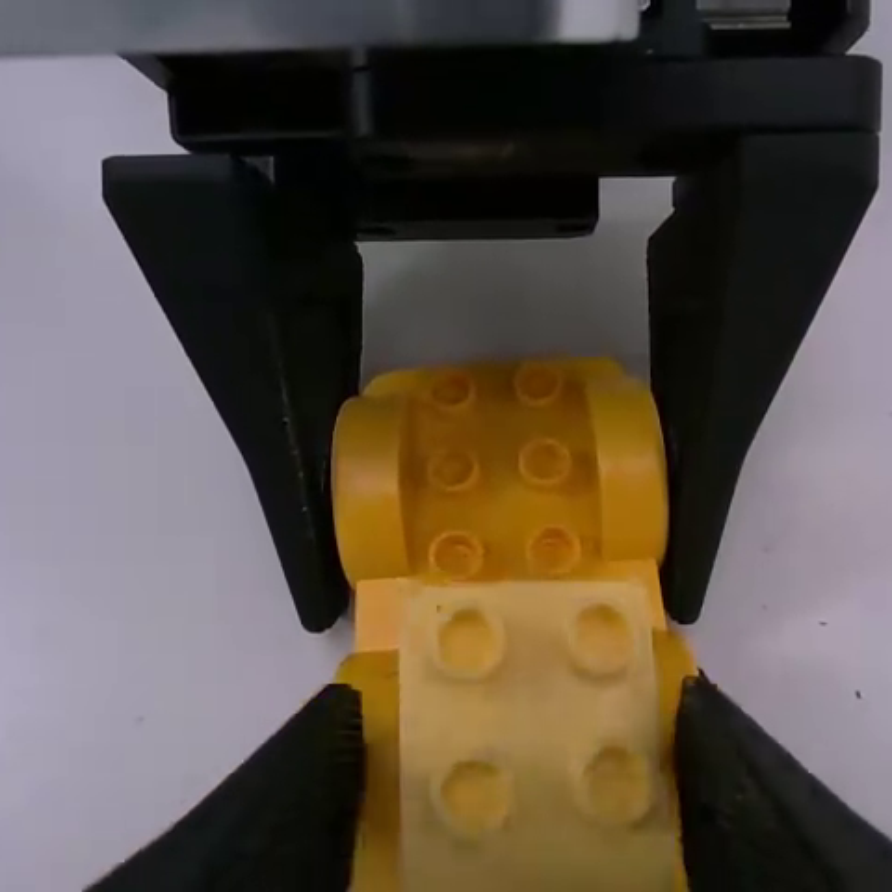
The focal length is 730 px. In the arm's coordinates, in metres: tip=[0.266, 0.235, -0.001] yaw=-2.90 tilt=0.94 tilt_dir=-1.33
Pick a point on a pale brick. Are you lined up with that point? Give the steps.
Pale brick: pixel (539, 714)
Spot straight below the gripper: (518, 721)
Gap right in the picture ≈ 0.002 m
Gap up in the picture ≈ 0.000 m
Picture right, in the arm's axes = (cos(yaw), sin(yaw)) = (cos(-2.90), sin(-2.90)) = (-0.971, -0.239)
Picture up, in the arm's axes = (-sin(yaw), cos(yaw)) = (0.239, -0.971)
Move = gap right × picture right + gap up × picture up = 0.002 × (-0.971, -0.239) + 0.000 × (0.239, -0.971) = (-0.002, 0.000) m
Goal = tip + move = (0.266, 0.235) + (-0.002, 0.000) = (0.264, 0.235) m
Length of the move = √((-0.002)² + 0.000²) = 0.002 m
Lined up (within 0.02 m)? 0.002 < 0.02, so yes
